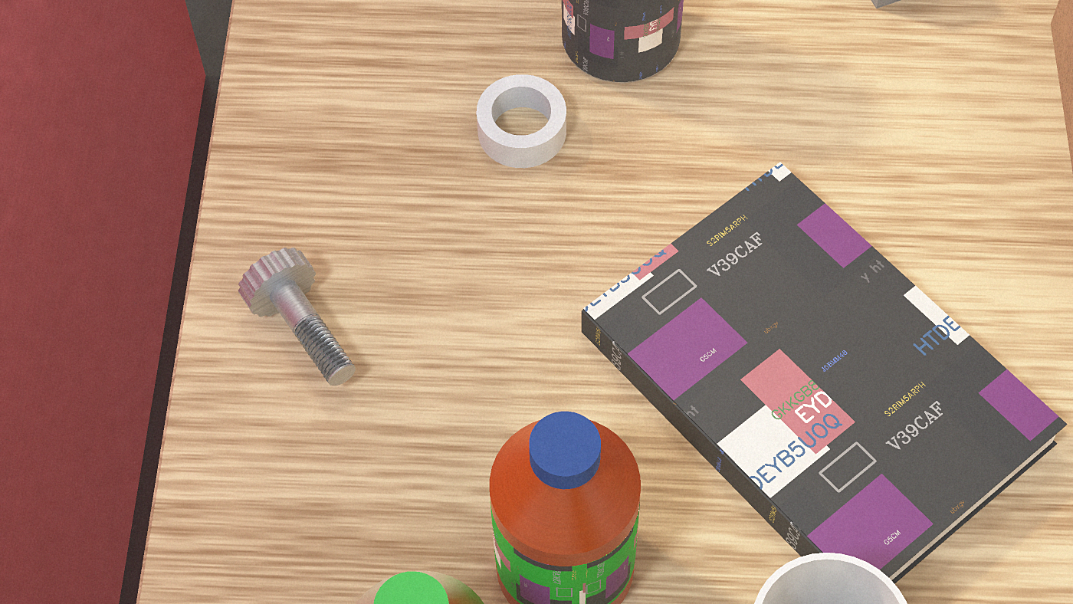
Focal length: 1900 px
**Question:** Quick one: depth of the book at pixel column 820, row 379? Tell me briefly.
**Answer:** The depth is 0.927 m.

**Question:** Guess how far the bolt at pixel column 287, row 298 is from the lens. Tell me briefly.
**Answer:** About 0.949 m.

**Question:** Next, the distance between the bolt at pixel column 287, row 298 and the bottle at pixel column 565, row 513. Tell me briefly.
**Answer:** Best guess: 0.222 m.

